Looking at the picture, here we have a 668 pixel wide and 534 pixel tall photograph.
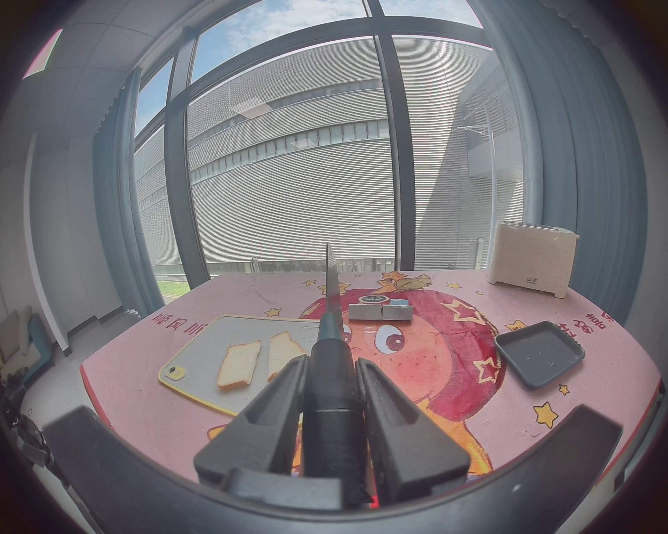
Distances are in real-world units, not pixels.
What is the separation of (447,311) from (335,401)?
335mm

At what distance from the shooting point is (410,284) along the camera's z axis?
0.444 meters

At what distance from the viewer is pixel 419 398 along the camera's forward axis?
165 mm

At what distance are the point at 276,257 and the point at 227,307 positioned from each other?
725 mm

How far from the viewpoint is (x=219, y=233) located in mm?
1146

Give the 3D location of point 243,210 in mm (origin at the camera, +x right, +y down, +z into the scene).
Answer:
(-572, -363, 1045)

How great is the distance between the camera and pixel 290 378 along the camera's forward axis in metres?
0.069

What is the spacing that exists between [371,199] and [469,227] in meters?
0.526

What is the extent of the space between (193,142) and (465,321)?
1744mm

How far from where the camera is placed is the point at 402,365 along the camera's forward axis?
0.707ft

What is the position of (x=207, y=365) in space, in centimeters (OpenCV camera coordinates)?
(-19.2, 15.0, 22.2)

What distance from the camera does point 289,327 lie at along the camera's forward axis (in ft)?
1.032

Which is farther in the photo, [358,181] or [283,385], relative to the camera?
[358,181]

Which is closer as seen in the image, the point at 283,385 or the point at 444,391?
the point at 283,385

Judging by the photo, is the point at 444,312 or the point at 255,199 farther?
the point at 255,199

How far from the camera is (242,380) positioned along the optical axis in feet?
0.623

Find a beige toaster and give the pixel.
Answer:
(533,257)

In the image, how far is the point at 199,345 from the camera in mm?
266
